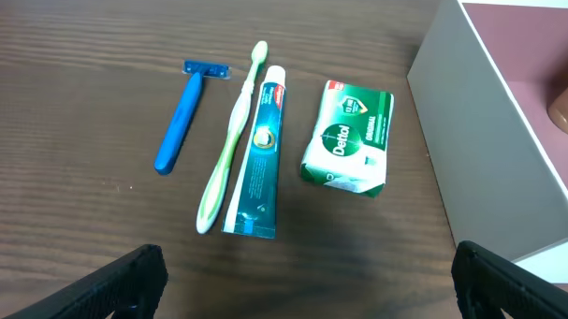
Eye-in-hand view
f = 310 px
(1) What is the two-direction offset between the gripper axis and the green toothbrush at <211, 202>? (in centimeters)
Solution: left: 6 centimeters, then down: 5 centimeters
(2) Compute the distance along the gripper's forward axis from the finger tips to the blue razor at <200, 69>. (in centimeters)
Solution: around 21 centimeters
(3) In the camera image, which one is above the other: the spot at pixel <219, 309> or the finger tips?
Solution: the finger tips
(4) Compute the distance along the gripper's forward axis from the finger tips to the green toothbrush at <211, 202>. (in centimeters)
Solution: around 10 centimeters
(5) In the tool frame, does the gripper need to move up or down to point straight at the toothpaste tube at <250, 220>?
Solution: down
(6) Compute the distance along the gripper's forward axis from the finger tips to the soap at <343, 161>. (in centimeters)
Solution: around 11 centimeters
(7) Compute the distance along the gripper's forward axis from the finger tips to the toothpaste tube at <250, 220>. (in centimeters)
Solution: around 9 centimeters
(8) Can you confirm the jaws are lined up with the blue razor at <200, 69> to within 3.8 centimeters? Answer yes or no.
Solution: no
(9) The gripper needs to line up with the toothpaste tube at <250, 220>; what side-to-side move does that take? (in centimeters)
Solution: left: 3 centimeters
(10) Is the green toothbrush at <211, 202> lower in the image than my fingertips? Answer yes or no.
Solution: no
